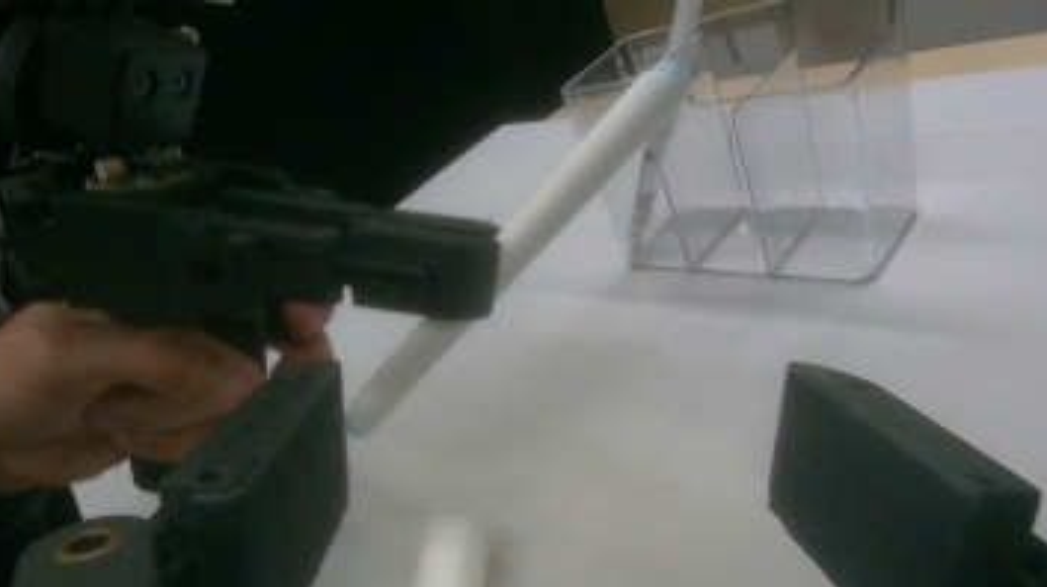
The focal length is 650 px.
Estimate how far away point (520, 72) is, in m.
1.49
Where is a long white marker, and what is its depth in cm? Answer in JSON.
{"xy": [570, 179], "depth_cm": 17.5}
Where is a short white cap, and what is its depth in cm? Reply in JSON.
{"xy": [455, 538], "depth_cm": 21.8}
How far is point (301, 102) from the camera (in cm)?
128.4
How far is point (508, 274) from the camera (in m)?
0.19
